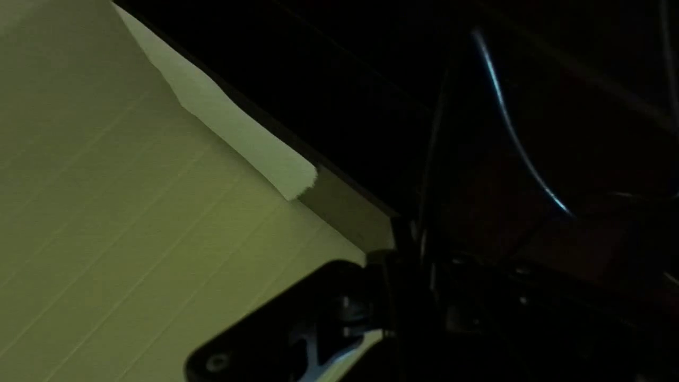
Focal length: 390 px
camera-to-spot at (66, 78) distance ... 70.6 cm
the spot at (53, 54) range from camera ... 71.8 cm
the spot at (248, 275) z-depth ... 63.2 cm
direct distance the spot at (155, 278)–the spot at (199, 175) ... 18.1 cm
